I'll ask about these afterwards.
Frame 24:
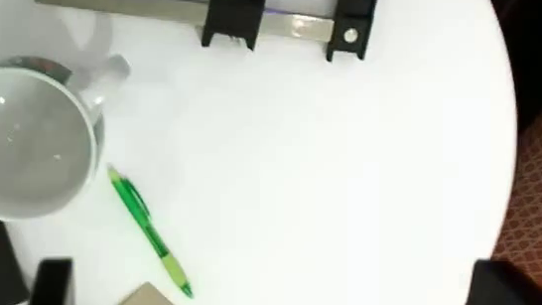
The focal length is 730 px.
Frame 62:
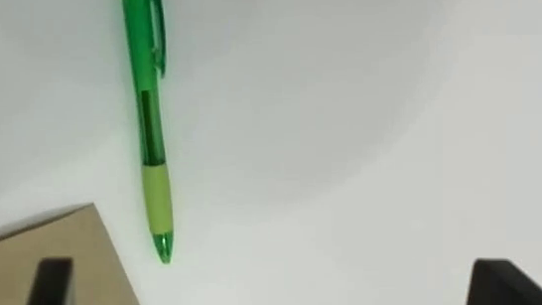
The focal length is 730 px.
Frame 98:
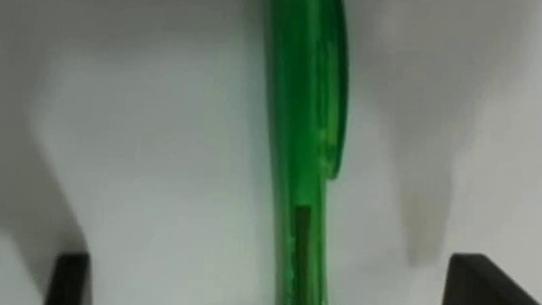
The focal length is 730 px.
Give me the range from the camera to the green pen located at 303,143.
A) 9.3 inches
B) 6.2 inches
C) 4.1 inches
B)
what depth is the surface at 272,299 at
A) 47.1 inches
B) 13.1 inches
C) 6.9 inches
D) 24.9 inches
C)
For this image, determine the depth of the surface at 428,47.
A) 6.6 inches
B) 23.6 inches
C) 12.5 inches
A)
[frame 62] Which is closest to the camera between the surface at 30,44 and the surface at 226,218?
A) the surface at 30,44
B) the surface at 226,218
A)
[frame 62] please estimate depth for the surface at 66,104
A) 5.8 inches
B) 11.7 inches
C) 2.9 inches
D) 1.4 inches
B)
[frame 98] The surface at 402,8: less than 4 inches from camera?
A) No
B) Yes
A)
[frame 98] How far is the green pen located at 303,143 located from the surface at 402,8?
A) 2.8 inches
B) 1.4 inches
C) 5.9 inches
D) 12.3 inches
B)
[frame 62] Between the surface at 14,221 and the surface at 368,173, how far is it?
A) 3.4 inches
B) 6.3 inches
B)
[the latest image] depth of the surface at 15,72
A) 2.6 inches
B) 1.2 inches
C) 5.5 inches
C)
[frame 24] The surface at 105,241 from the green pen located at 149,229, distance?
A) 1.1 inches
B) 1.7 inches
B)
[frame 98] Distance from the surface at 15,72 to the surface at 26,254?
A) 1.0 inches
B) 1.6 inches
B)
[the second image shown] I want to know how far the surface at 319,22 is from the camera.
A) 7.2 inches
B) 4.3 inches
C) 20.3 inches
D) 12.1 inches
D)
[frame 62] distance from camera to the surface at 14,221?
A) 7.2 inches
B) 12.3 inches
B)
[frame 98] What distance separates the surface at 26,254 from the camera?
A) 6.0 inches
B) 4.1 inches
A)
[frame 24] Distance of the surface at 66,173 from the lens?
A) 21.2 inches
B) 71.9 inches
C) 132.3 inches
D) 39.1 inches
A)
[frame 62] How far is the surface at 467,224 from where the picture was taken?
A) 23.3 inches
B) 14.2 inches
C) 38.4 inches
B)
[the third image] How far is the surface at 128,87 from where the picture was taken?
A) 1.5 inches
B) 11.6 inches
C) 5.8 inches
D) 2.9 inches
C)
